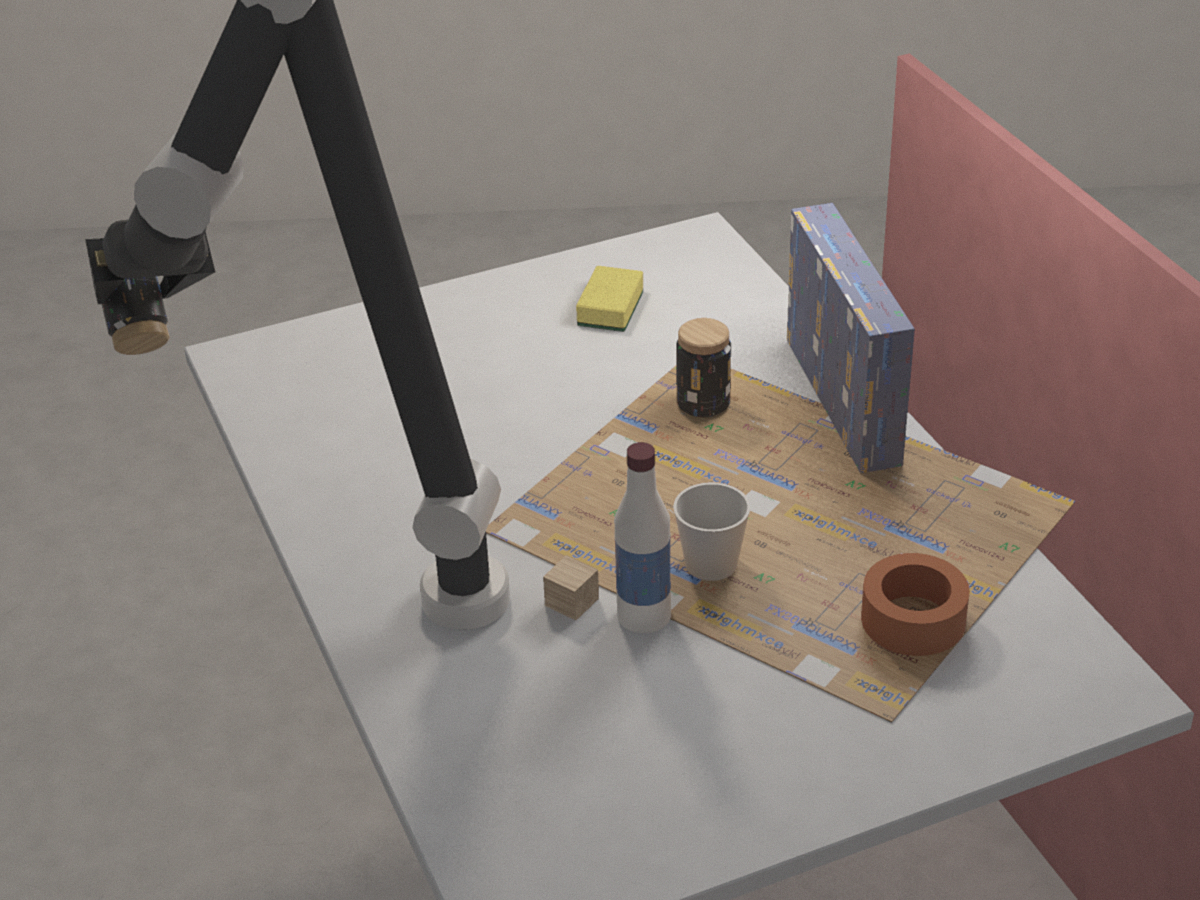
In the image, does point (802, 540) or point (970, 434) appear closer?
point (802, 540)

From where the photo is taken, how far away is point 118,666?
3495mm

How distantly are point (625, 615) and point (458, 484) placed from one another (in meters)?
0.242

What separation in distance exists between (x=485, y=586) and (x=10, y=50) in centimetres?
276.4

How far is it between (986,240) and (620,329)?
550 millimetres

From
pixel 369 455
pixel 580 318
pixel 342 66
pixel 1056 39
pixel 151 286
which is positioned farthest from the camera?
pixel 1056 39

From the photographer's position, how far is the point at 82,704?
3.421 meters

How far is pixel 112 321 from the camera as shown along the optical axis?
200.7 centimetres

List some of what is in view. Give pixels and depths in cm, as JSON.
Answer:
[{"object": "cup", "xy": [711, 528], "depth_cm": 224.3}, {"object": "box", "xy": [849, 337], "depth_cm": 230.9}]

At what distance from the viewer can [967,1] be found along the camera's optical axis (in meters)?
4.409

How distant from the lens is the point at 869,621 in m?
2.120

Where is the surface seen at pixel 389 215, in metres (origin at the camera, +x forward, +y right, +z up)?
(1.890, -0.204, 0.227)

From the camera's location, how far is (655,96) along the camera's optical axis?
4.533m

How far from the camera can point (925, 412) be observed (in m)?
3.059

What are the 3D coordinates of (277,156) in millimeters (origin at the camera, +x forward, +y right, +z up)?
(4600, -761, 693)

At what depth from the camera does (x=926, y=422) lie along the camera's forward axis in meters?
3.065

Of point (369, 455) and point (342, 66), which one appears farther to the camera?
point (369, 455)

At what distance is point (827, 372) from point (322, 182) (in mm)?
2477
